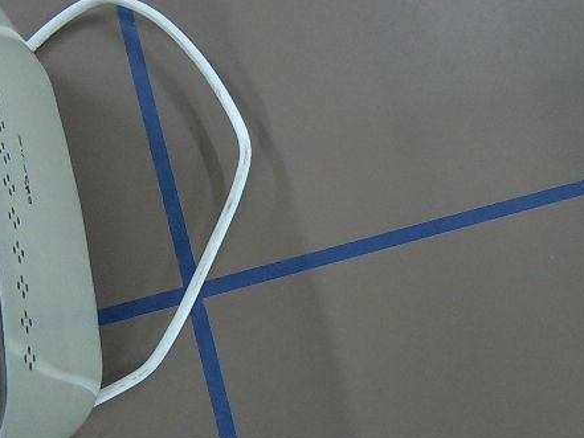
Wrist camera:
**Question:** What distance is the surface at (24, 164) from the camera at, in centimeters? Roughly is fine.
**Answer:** That's 27 cm.

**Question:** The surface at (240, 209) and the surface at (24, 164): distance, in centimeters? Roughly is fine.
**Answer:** roughly 16 cm

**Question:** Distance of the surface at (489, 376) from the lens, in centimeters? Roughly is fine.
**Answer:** Somewhere near 40 cm.

